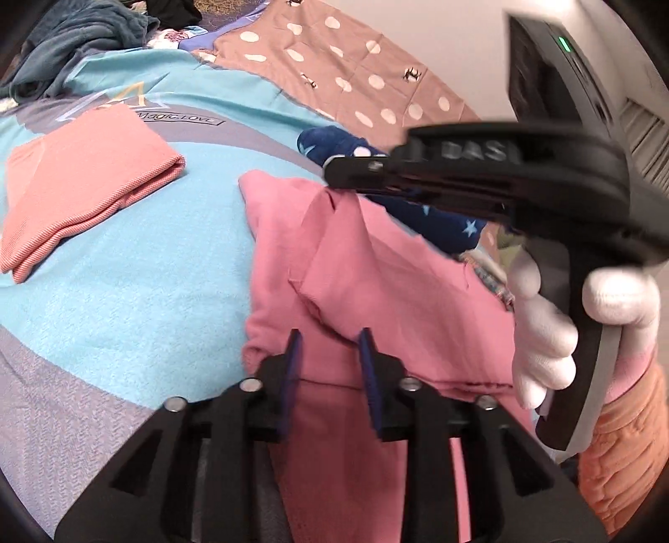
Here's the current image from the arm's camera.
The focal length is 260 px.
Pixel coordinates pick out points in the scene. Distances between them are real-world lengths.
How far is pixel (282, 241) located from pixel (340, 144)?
~330 mm

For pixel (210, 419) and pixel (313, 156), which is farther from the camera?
pixel (313, 156)

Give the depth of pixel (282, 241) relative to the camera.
~148 mm

